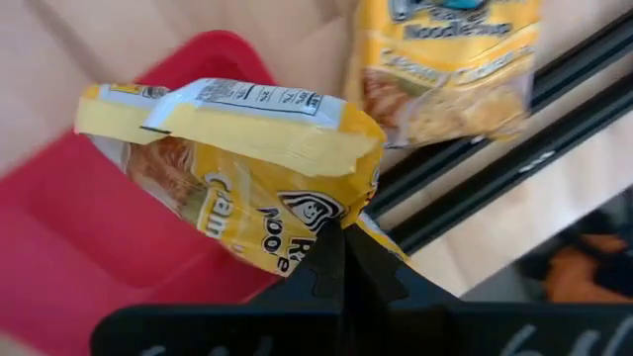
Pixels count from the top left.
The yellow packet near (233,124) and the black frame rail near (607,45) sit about 31.5 cm from each other.
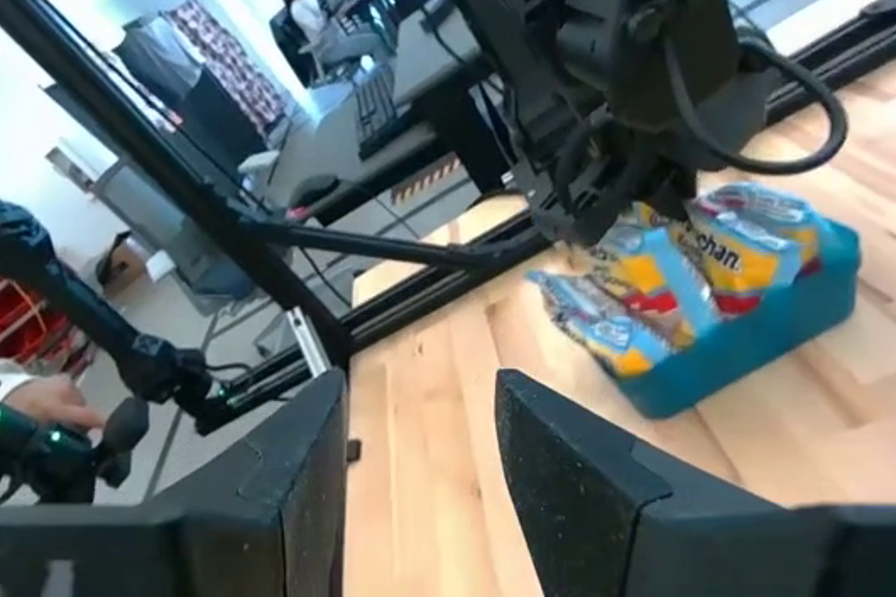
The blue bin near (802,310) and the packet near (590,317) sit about 13.4 cm from each other.
